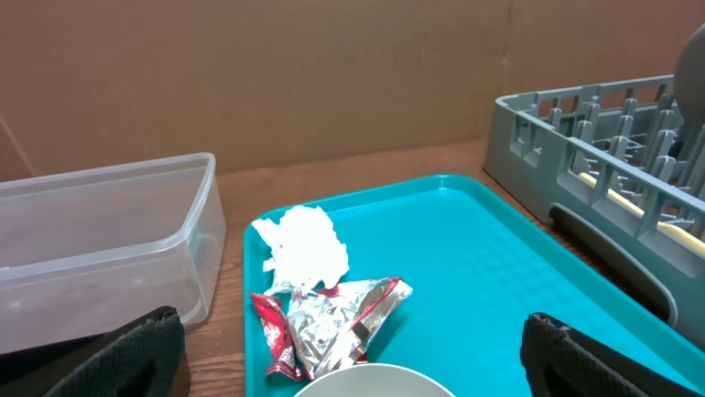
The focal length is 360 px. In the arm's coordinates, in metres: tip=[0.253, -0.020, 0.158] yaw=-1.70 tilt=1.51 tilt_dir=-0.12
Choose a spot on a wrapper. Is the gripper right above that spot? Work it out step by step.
Wrapper: at (329, 324)
Spot straight below the gripper: below the image
Error right in the image: about -0.028 m
Error up in the image: about 0.122 m
Image right, in the arm's axes = (cos(yaw), sin(yaw)) = (cos(-1.70), sin(-1.70)) = (-0.129, -0.992)
Image up, in the arm's axes = (-sin(yaw), cos(yaw)) = (0.992, -0.129)
Move = error right * image right + error up * image up = -0.028 * (-0.129, -0.992) + 0.122 * (0.992, -0.129) = (0.125, 0.012) m
Target = tip + move = (0.253, -0.020) + (0.125, 0.012) = (0.378, -0.008) m
Length of the move = sqrt(0.125^2 + 0.012^2) = 0.126 m
Lined up (within 0.02 m)? 0.126 >= 0.02, so no
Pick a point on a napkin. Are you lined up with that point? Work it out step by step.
Napkin: at (300, 248)
Spot straight below the gripper: below the image
Error right in the image: about -0.059 m
Error up in the image: about 0.199 m
Image right, in the arm's axes = (cos(yaw), sin(yaw)) = (cos(-1.70), sin(-1.70)) = (-0.129, -0.992)
Image up, in the arm's axes = (-sin(yaw), cos(yaw)) = (0.992, -0.129)
Move = error right * image right + error up * image up = -0.059 * (-0.129, -0.992) + 0.199 * (0.992, -0.129) = (0.205, 0.033) m
Target = tip + move = (0.253, -0.020) + (0.205, 0.033) = (0.458, 0.013) m
Length of the move = sqrt(0.205^2 + 0.033^2) = 0.208 m
Lined up (within 0.02 m)? 0.208 >= 0.02, so no
